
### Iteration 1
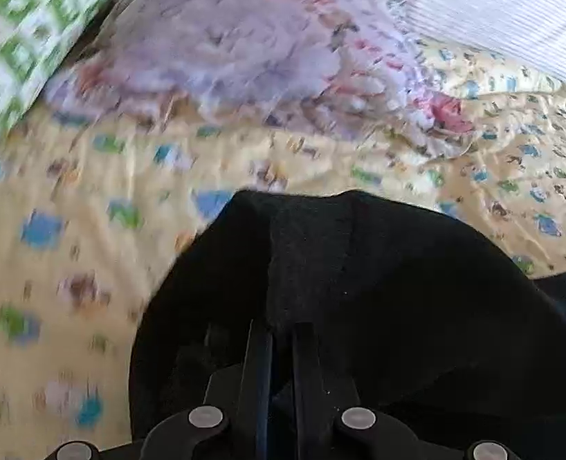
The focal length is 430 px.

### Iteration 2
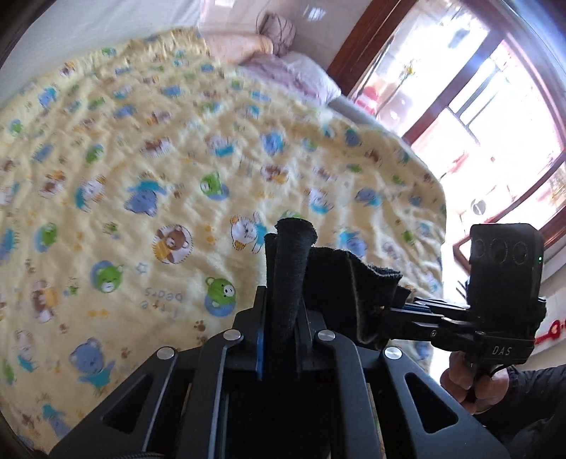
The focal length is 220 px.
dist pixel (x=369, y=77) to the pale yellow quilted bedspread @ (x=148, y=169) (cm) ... 186
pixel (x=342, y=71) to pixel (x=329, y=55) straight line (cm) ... 15
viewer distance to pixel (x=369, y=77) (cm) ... 128
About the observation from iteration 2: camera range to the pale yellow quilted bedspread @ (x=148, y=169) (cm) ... 16
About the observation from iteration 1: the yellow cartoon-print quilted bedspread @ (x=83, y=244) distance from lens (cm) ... 26
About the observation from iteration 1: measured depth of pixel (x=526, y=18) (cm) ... 65
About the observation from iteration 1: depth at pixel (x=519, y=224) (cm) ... 39
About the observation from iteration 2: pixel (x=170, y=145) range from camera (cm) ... 18
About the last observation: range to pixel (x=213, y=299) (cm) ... 14
